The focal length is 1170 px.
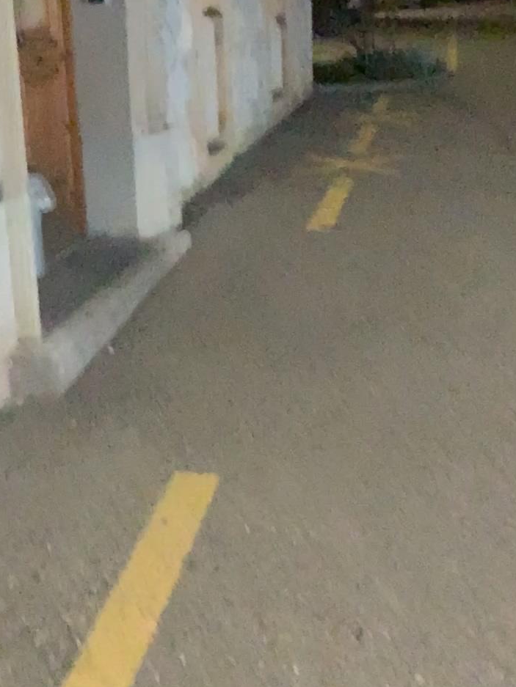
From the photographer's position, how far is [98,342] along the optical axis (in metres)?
4.66

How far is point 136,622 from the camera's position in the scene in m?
2.79

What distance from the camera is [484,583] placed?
296 centimetres

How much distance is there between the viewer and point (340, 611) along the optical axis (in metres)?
2.84

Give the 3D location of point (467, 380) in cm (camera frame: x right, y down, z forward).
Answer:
(76, 13, 430)

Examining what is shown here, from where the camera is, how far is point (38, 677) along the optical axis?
2.56 metres

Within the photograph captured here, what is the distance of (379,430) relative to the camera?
12.8ft

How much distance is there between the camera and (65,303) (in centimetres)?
492

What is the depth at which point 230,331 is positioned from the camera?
4.82 m

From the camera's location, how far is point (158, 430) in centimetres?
390
